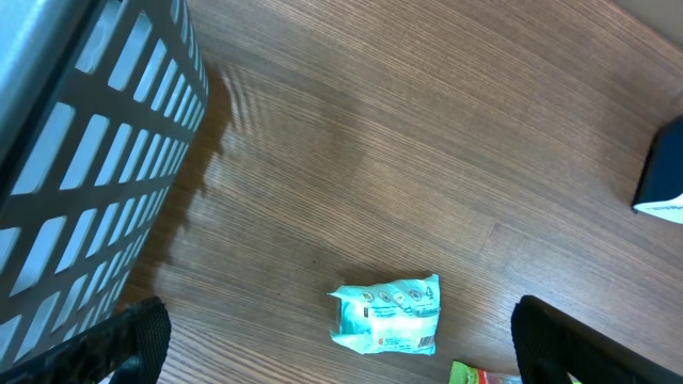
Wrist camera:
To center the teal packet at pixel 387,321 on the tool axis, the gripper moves 1.6 inches right and 6.6 inches down.
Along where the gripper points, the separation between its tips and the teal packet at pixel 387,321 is 6.2 inches.
